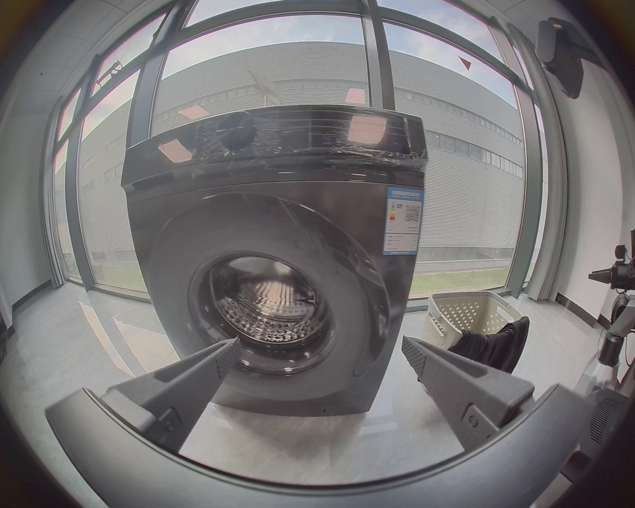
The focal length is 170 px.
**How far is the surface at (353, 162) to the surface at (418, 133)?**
12.5 cm

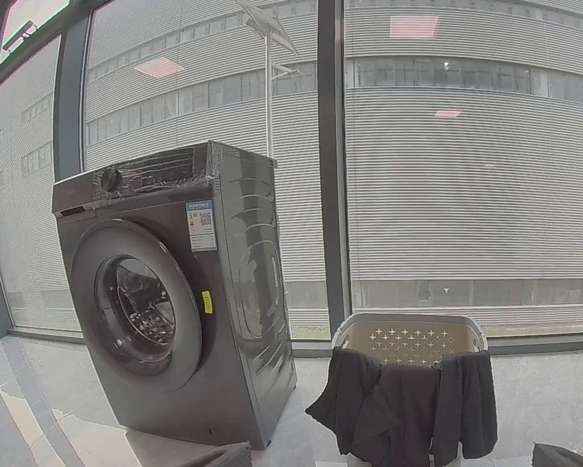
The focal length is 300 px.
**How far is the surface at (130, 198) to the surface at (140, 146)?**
92.9 cm

